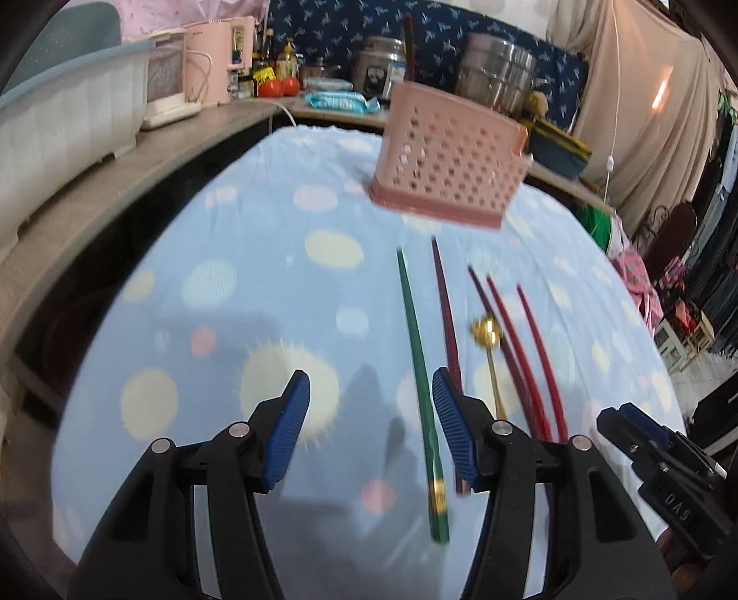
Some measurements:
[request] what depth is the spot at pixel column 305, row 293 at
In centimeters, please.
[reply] 20.7 cm.
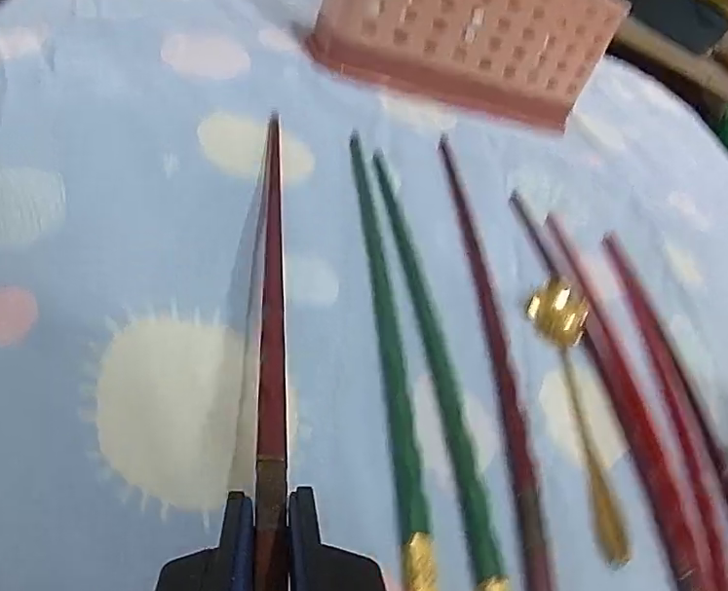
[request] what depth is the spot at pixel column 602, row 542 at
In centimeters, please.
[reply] 18.0 cm.
